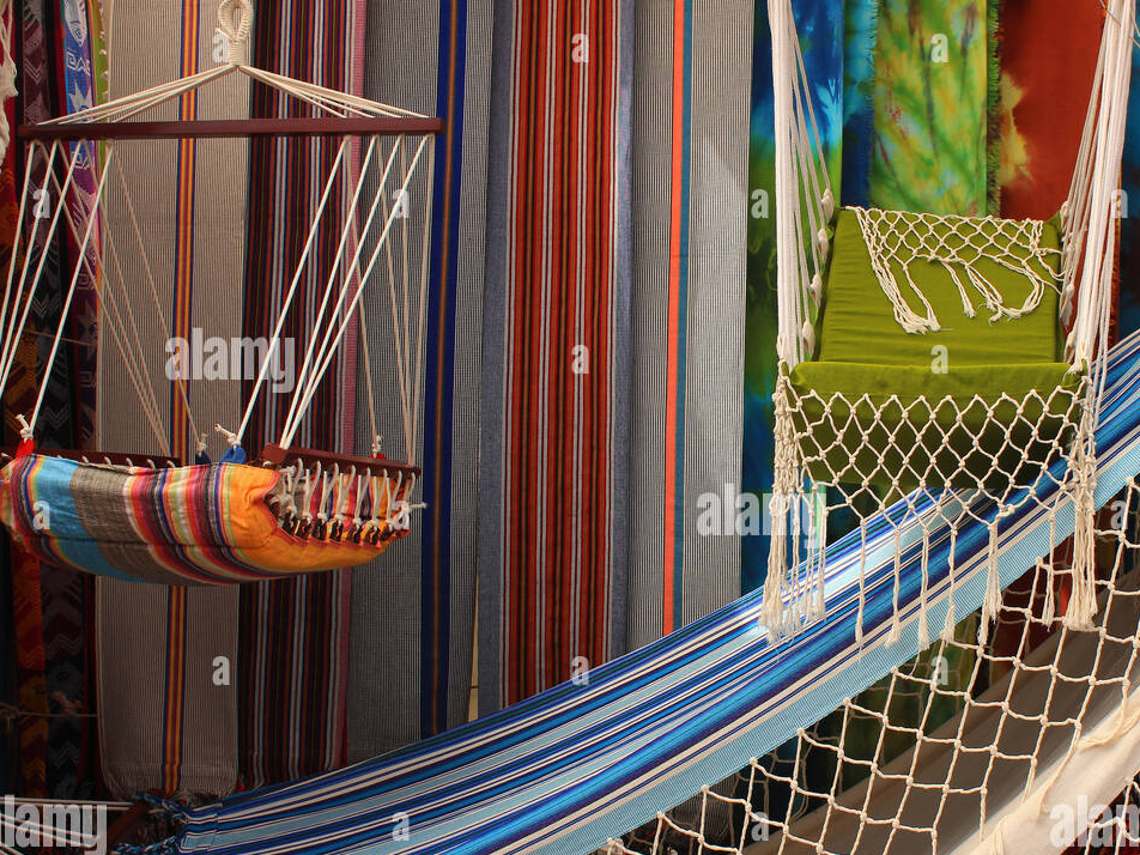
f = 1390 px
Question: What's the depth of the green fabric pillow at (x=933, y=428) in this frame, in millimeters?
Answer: 2300mm

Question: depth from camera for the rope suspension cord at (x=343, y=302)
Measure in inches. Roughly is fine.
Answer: 116in

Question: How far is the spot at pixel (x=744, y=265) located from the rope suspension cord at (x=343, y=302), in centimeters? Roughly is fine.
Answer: 86cm

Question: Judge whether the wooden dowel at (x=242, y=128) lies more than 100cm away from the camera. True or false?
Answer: True

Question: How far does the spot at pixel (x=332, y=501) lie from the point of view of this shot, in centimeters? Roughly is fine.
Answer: 238cm

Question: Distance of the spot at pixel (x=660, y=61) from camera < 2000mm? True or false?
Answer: False

